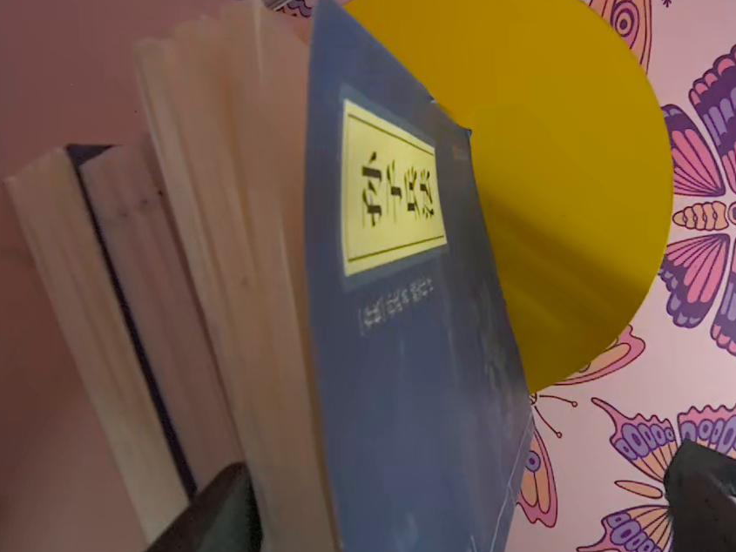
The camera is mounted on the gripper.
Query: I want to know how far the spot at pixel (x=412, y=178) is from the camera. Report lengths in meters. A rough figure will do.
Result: about 0.15 meters
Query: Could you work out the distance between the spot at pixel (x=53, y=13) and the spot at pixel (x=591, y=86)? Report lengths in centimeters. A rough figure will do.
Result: about 20 centimeters
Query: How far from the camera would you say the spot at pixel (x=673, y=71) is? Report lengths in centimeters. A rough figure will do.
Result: about 52 centimeters
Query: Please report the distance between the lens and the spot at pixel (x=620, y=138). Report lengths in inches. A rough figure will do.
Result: about 9 inches
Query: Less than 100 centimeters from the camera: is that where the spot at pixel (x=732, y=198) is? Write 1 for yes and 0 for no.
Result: 1
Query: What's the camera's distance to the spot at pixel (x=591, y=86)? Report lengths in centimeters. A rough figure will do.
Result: about 24 centimeters
